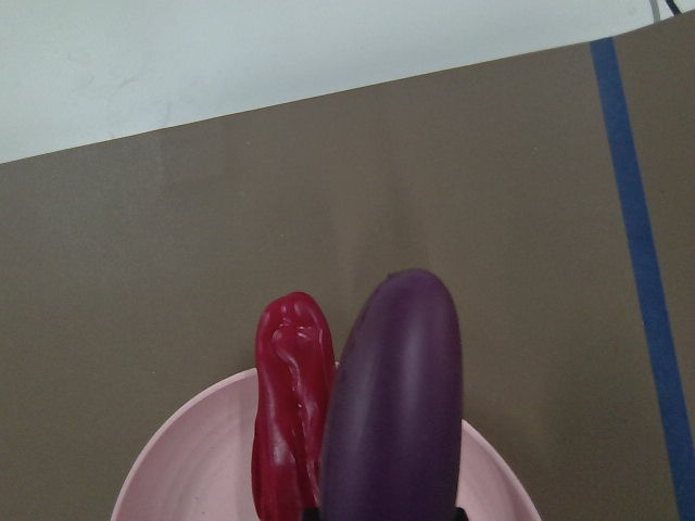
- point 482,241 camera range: 24.1 centimetres
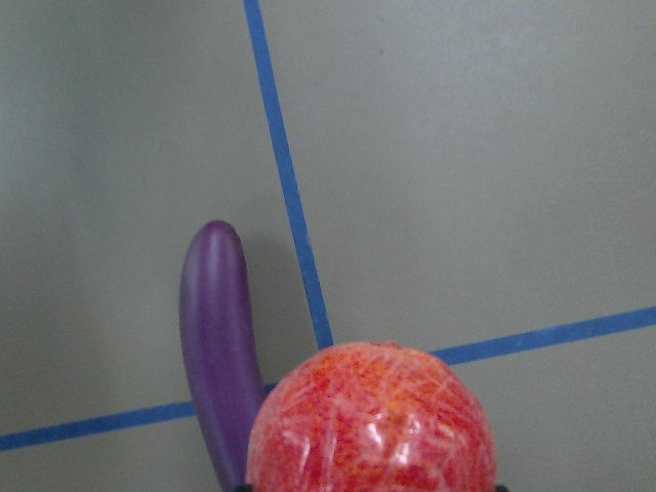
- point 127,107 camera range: 29.8 centimetres
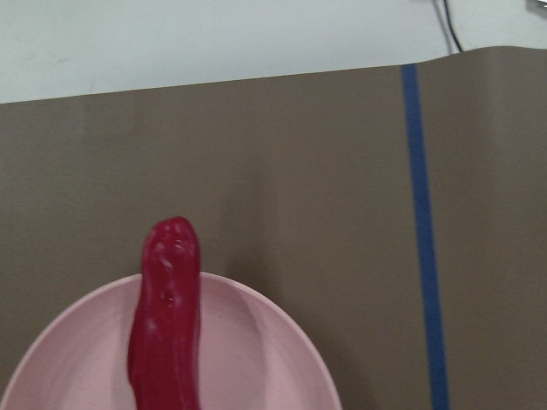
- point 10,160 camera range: 30.5 centimetres
